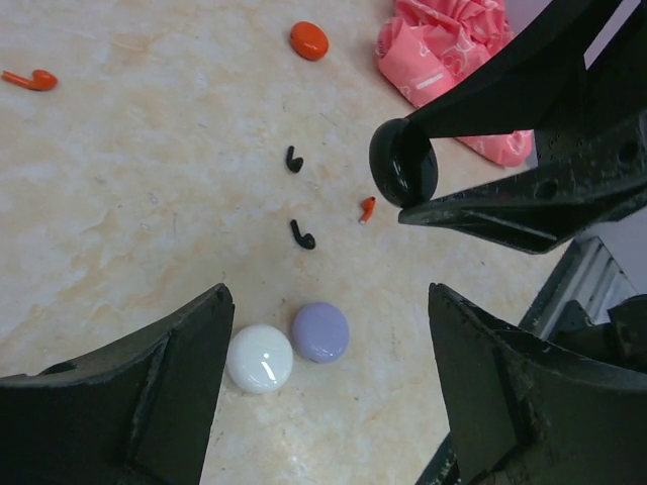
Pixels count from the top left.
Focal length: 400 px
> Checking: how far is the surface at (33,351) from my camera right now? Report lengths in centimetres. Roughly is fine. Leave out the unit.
23
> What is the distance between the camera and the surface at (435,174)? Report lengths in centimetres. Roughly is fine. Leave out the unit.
22
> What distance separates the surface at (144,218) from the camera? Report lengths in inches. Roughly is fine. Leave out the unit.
12
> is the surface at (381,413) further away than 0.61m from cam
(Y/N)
N.
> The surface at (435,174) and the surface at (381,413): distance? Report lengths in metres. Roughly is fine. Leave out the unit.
0.22
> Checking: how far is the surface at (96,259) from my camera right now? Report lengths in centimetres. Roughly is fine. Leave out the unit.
27
